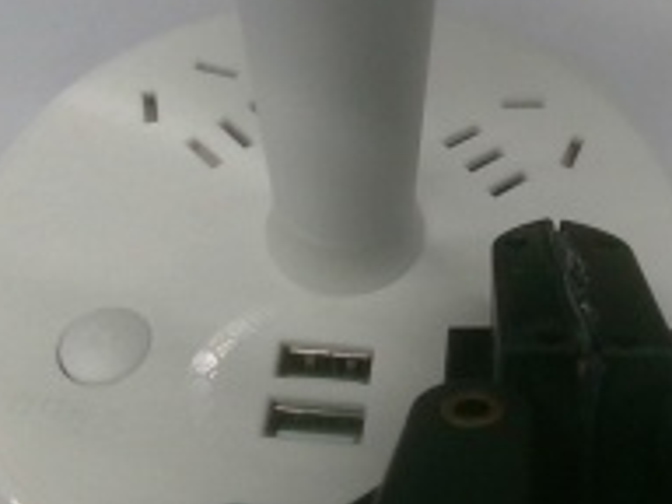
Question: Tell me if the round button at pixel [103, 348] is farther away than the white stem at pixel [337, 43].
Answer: yes

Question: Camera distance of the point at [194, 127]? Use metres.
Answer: 0.135

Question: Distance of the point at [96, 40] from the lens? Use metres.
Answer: 0.192

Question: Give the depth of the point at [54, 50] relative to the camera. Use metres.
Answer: 0.190

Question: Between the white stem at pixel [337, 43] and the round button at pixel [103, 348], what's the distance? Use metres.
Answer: 0.057

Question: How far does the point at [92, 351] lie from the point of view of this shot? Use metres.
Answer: 0.113

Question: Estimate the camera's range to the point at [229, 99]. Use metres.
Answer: 0.139

